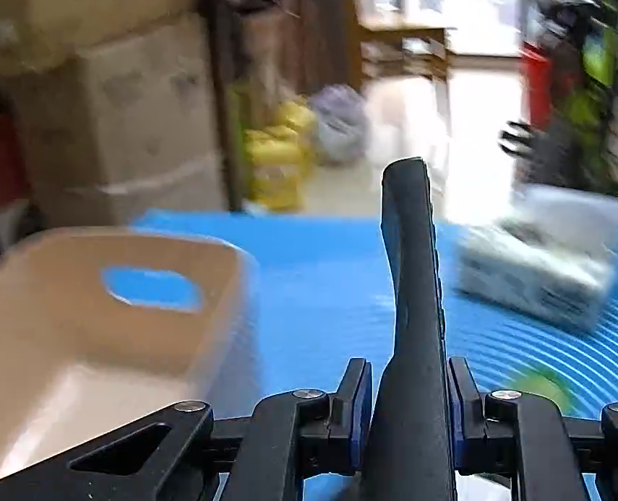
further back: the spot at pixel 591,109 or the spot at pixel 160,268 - The spot at pixel 591,109.
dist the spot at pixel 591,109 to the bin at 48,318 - 35 inches.
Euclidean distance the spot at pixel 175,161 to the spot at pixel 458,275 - 33 inches.
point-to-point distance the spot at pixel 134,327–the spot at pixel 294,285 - 6 inches.
